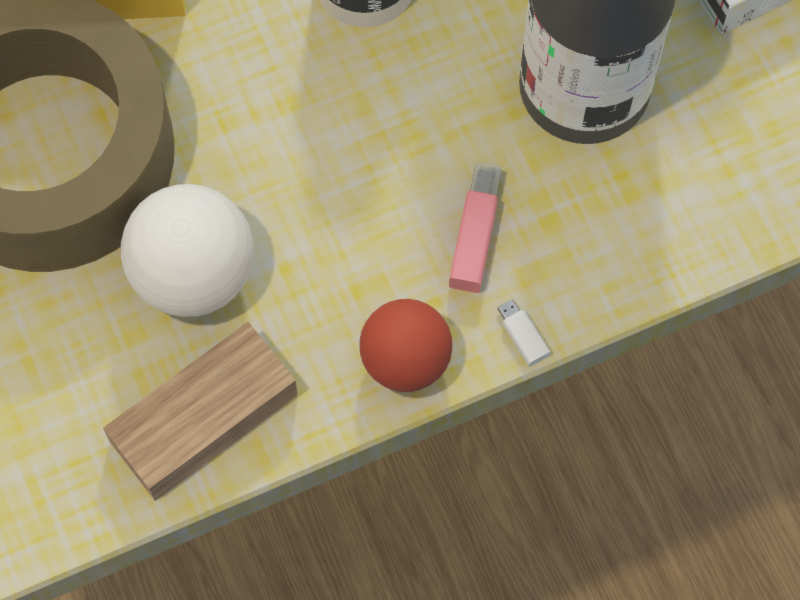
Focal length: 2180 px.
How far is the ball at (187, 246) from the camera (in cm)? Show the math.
Physical span ≈ 5.6 cm
Endpoints: (187, 184), (187, 316)
Span in pixels = 316 - 184 = 132 px
Depth = focal length × physical span / span in pixels = 2180 × 5.6 / 132 = 92.5 cm
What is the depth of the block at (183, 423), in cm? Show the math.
Physical span ≈ 7.7 cm
Endpoints: (128, 465), (275, 355)
Span in pixels = √((275 - 128)² + (465 - 355)²) = 184 px
Depth = focal length × physical span / span in pixels = 2180 × 7.7 / 184 = 91.2 cm
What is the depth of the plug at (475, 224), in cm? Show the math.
Physical span ≈ 5.9 cm
Endpoints: (463, 290), (488, 163)
Span in pixels = √((488 - 463)² + (290 - 163)²) = 129 px
Depth = focal length × physical span / span in pixels = 2180 × 5.9 / 129 = 99.7 cm
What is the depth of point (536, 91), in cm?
95.6
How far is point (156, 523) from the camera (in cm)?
92.4
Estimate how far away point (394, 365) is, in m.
0.91
